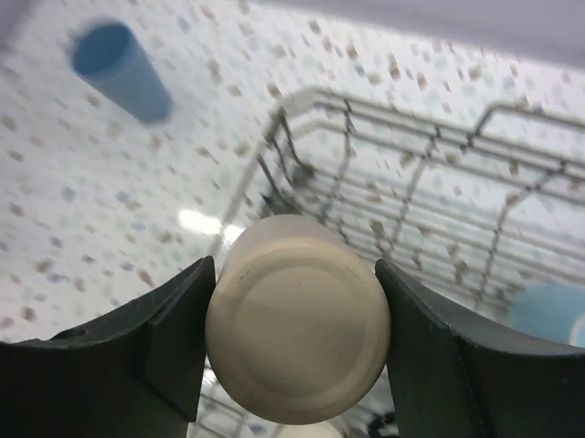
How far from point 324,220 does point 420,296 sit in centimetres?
37.3

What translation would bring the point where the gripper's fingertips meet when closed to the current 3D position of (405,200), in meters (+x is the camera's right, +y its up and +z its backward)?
(0.139, 0.050, -0.320)

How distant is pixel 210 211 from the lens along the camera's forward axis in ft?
1.63

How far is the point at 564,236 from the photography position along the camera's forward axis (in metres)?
0.43

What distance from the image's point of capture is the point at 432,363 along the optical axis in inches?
3.27

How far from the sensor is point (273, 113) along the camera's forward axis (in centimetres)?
52.5

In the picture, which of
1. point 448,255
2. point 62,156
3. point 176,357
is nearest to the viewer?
point 176,357

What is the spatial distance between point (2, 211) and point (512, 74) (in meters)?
0.77

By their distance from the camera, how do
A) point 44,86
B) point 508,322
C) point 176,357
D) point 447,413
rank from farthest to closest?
point 44,86, point 508,322, point 176,357, point 447,413

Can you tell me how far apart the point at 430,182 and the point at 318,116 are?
181 mm

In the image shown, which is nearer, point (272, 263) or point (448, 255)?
point (272, 263)

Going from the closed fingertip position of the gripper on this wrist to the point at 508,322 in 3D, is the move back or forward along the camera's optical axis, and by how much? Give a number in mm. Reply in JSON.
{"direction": "forward", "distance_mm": 245}

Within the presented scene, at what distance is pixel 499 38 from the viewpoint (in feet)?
1.64

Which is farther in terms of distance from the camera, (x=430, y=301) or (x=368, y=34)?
(x=368, y=34)

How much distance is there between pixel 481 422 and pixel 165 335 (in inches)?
2.79

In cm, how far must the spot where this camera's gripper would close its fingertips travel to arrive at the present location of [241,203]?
35.8

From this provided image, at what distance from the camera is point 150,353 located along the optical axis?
80 millimetres

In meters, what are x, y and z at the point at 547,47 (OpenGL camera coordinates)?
(0.338, 0.241, -0.484)

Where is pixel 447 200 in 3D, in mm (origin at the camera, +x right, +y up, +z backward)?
(191, 31, -463)

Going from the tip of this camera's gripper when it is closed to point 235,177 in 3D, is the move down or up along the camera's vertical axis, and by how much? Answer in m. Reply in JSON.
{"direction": "up", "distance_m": 0.084}

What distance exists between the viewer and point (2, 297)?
0.50m

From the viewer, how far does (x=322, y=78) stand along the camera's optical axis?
0.53 m

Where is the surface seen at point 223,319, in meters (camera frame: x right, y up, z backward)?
(-0.023, -0.029, -0.110)

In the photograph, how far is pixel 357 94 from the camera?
517mm

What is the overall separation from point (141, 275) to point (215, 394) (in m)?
0.19

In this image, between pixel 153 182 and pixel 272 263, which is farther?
pixel 153 182

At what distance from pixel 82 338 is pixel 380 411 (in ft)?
1.36
